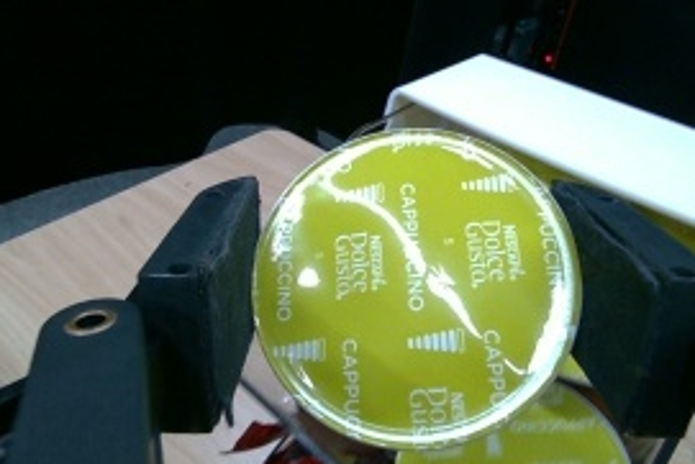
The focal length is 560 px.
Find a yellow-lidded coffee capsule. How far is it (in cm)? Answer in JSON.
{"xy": [419, 267], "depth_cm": 7.7}
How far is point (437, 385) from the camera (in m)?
0.07
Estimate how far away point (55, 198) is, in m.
1.39
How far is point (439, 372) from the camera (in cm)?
7.3
